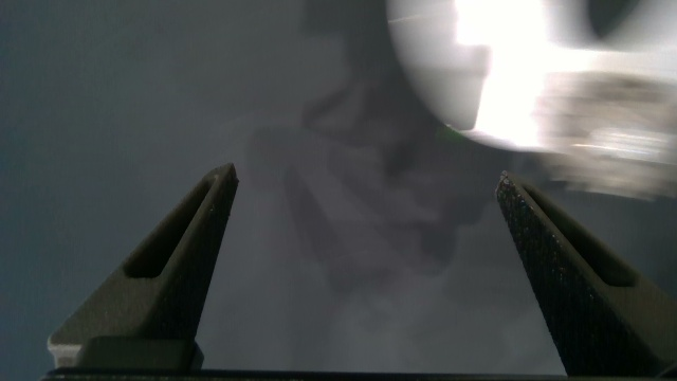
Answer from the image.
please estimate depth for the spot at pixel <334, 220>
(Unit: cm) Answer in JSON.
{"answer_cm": 18.7}
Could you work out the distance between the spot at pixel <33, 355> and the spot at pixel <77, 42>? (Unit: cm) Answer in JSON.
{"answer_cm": 26.5}
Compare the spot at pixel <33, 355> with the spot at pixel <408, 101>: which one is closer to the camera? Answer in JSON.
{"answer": "spot at pixel <408, 101>"}
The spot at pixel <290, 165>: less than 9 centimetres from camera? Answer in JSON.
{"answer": false}
